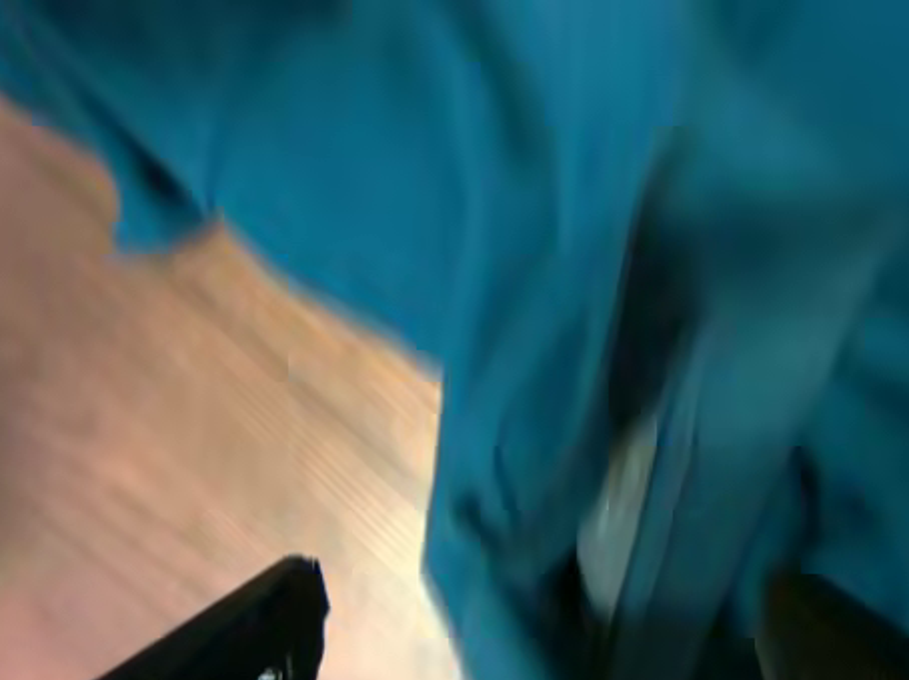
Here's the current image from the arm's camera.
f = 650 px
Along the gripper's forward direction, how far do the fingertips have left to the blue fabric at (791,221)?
Still 9.6 centimeters.
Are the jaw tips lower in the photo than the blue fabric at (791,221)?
Yes.
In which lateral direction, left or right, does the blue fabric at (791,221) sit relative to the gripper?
right
